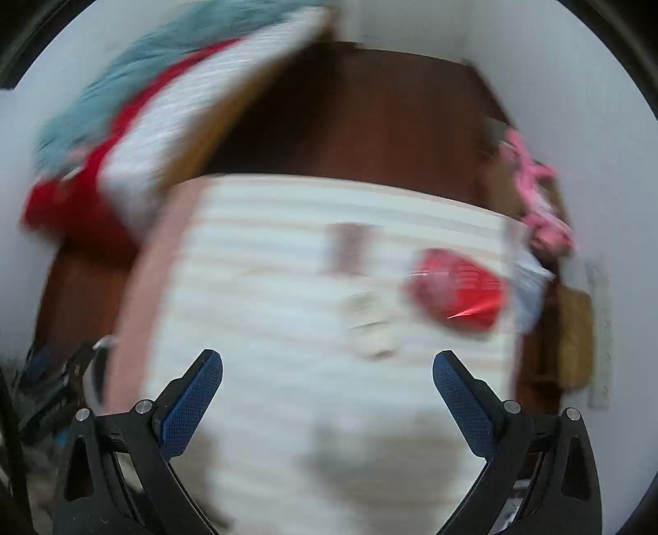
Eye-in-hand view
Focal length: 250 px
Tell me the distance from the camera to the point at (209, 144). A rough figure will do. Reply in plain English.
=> Roughly 57 centimeters from the viewpoint.
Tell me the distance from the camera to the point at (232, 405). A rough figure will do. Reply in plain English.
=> Roughly 26 centimeters from the viewpoint.
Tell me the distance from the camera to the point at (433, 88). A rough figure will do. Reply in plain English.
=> Roughly 114 centimeters from the viewpoint.
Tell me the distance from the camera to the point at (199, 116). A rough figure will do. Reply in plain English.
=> Roughly 46 centimeters from the viewpoint.
